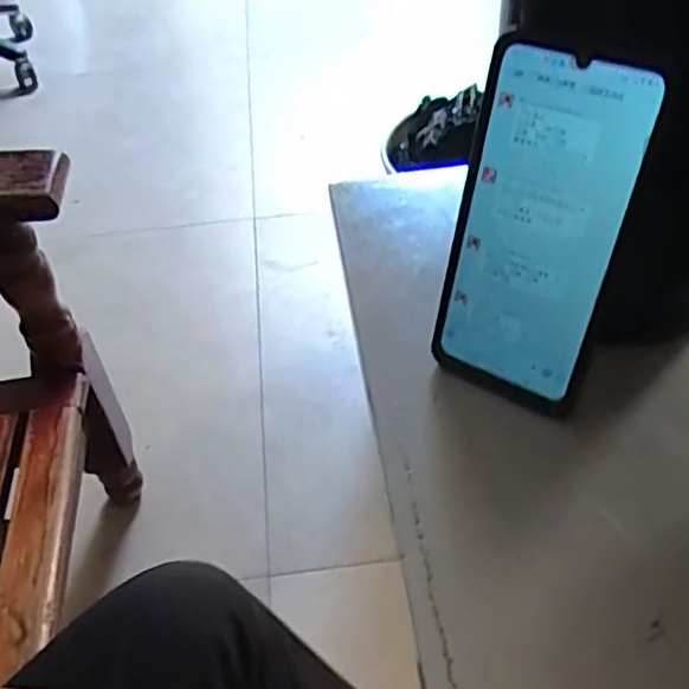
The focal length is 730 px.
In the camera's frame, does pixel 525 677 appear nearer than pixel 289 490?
Yes

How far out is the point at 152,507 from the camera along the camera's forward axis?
3.345 ft

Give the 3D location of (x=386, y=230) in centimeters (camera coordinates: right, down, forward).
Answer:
(2.8, -7.7, 49.5)

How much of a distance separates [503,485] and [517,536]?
0.086 ft

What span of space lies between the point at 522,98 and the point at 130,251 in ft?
3.936

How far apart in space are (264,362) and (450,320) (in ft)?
2.958

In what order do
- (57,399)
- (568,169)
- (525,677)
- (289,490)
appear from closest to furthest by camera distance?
(525,677), (568,169), (57,399), (289,490)

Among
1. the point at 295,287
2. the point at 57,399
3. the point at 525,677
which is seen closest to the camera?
the point at 525,677

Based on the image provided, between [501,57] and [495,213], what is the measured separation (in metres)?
0.069

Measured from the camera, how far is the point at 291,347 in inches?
49.91

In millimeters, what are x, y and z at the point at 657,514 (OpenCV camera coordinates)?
(140, 76, 329)

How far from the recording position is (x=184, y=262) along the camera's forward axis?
137.8 cm

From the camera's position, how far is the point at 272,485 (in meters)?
1.066

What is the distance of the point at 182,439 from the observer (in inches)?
42.75

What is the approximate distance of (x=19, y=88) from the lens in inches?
85.50

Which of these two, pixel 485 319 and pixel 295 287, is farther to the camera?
pixel 295 287

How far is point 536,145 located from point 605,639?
20.7cm

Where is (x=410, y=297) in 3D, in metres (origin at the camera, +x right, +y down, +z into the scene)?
(0.040, -0.028, 0.446)

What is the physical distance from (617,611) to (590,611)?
0.011m

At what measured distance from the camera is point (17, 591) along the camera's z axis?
0.615 metres

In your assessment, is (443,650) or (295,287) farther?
(295,287)

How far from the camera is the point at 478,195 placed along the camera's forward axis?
0.344 metres

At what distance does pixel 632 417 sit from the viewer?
369mm
